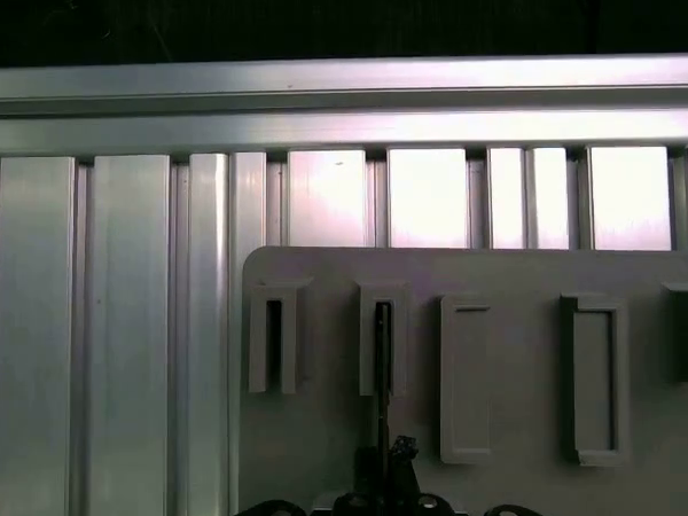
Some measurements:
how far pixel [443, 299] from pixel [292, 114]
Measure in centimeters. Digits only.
9.3
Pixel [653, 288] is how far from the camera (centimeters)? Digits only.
17.2
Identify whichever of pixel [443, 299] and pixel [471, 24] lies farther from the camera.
pixel [471, 24]
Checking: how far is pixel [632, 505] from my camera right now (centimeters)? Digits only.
16.8
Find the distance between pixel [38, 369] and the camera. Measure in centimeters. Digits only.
17.6
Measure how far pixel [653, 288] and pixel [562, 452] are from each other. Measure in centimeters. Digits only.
7.1
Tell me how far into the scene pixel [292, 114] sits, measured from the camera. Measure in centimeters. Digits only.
18.1
